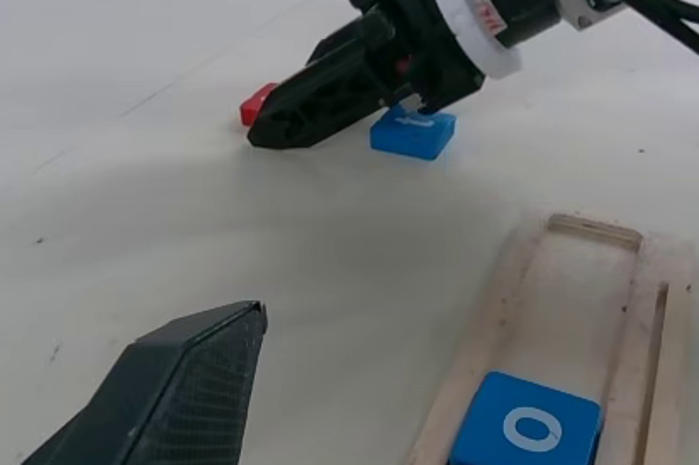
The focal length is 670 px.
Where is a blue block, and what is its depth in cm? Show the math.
Location: (414, 131)
Edges: (374, 124), (450, 140)
Size in the image = √((450 − 374)² + (140 − 124)²) = 78 px
Physical size ≈ 3.2 cm
Distance from the camera = focal length × physical size ÷ size in the image = 670 × 3.2 ÷ 78 = 27.5 cm
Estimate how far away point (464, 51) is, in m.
0.242
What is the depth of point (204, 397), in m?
0.075
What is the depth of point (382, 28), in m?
0.242
